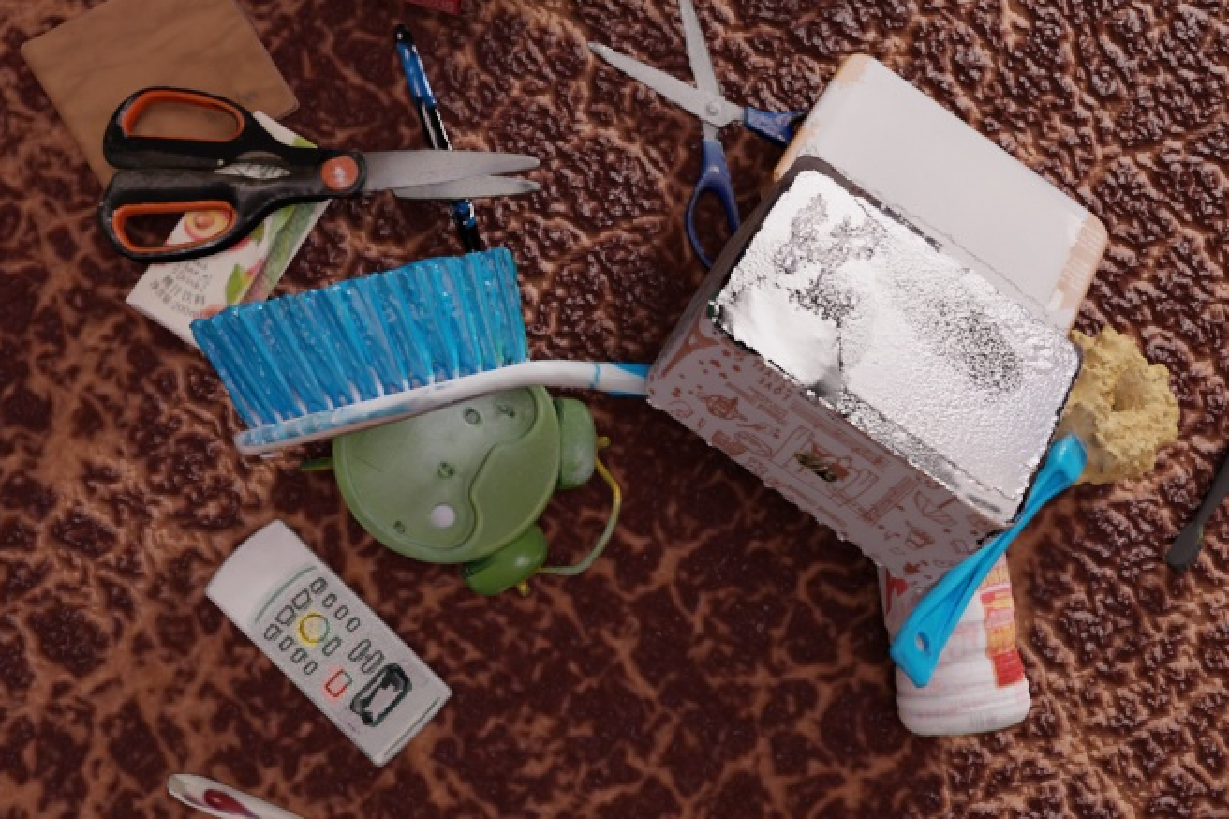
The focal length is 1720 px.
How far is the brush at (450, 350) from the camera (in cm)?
85.2
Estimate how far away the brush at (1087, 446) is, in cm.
87.8
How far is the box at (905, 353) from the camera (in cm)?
86.5
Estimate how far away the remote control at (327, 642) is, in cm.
89.8
